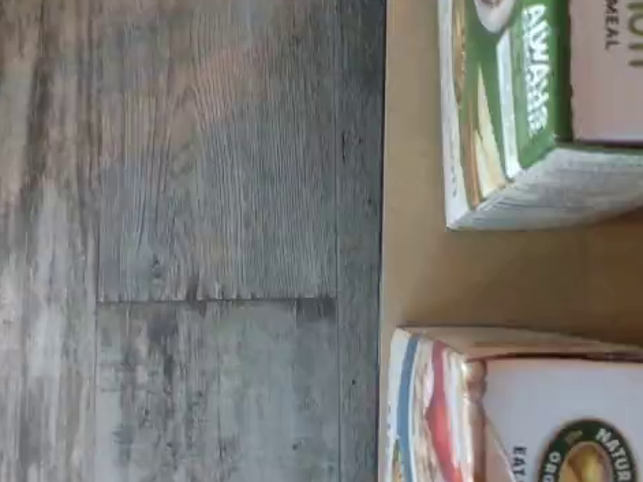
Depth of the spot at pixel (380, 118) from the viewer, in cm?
From the viewpoint of this photo, the spot at pixel (380, 118) is 46.2 centimeters away.
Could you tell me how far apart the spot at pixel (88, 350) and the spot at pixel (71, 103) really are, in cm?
The Euclidean distance from the spot at pixel (88, 350) to the spot at pixel (71, 103) measures 13.9 centimeters.
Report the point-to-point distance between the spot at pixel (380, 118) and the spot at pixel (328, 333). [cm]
A straight line from the spot at pixel (380, 118) to the spot at pixel (328, 333) would be 12.4 centimeters long.
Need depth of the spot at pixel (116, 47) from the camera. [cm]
The estimated depth of the spot at pixel (116, 47) from the camera is 47.8 centimeters.
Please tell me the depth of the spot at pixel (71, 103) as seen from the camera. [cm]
The spot at pixel (71, 103) appears at a camera distance of 47.7 centimeters.
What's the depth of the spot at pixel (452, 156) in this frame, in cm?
The z-distance from the camera to the spot at pixel (452, 156) is 32.3 centimeters.
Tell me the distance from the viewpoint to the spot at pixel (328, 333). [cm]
The spot at pixel (328, 333) lies at roughly 45.2 centimeters from the camera.
